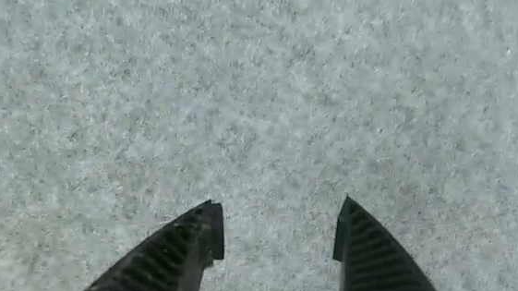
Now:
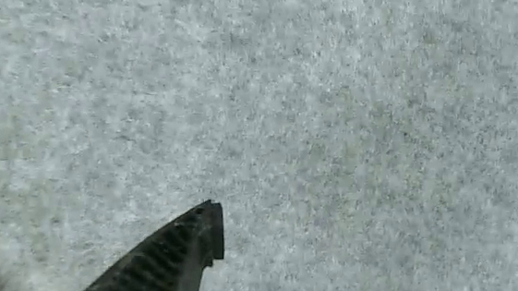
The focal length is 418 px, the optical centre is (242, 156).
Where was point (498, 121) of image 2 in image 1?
[487, 225]
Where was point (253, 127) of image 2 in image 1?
[316, 169]
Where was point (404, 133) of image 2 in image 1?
[420, 212]
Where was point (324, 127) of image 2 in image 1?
[366, 187]
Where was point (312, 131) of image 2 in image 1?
[356, 187]
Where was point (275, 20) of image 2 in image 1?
[360, 95]
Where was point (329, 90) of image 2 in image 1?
[379, 161]
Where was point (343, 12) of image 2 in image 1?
[409, 105]
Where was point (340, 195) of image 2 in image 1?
hidden
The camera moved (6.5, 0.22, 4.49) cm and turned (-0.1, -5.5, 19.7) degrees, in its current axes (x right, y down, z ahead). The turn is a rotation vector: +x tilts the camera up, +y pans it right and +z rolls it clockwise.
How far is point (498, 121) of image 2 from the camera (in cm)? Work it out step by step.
Match in image 1: (487, 225)
Lens distortion: small
With the camera's turn undone = (487, 225) rotated by (0.1, 5.5, -19.7) degrees = (553, 129)
Disparity in x = 553 - 498 = 55 px
Pixels from centre = 553 - 242 = 311 px
Depth = (focal length * move right - pixels from centre * move ahead) / disparity = (418 * 6.5 - 311 * 4.49) / 55 = (2717 - 1396.39) / 55 = 1320.61 / 55 = 24.0 cm
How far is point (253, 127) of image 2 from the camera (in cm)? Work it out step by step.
Match in image 1: (316, 169)
Lens distortion: small
With the camera's turn undone = (316, 169) rotated by (0.1, 5.5, -19.7) degrees = (357, 135)
Disparity in x = 357 - 253 = 104 px
Pixels from centre = 357 - 242 = 115 px
Depth = (focal length * move right - pixels from centre * move ahead) / disparity = (418 * 6.5 - 115 * 4.49) / 104 = (2717 - 516.35) / 104 = 2200.65 / 104 = 21.2 cm
